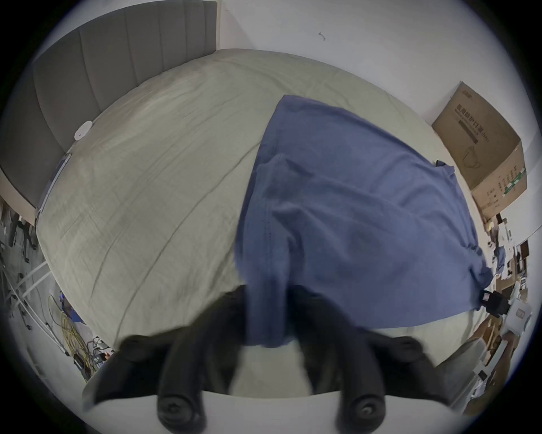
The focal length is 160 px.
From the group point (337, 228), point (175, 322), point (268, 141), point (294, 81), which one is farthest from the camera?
point (294, 81)

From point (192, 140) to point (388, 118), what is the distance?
1.637ft

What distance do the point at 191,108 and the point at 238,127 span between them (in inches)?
4.31

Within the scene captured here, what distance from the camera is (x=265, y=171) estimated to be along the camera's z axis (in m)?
0.171

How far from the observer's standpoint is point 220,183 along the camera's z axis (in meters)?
0.148

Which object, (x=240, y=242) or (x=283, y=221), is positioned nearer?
(x=240, y=242)

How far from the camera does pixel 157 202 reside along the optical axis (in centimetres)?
13.1

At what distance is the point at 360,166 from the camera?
20.5 cm

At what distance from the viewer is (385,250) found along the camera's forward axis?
0.159 meters

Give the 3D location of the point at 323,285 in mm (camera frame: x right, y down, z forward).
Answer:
(50, 65, 142)

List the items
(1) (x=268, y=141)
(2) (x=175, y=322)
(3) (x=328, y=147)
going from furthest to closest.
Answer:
(3) (x=328, y=147) → (1) (x=268, y=141) → (2) (x=175, y=322)

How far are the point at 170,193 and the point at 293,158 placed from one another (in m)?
0.147

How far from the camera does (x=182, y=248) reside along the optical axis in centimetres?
11.8

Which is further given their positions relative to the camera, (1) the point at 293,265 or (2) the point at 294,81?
(2) the point at 294,81

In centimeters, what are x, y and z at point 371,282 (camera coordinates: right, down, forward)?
(11.3, 7.3, 14.8)

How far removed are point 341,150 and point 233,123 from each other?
16.2cm

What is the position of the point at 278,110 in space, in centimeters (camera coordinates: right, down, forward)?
(1.2, -17.6, 22.7)

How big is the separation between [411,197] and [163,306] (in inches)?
13.80

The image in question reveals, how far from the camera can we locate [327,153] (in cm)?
20.6

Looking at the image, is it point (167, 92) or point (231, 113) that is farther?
point (167, 92)

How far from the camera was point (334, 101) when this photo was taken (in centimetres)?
27.8

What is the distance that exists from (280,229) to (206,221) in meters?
0.067

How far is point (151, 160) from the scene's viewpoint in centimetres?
15.2
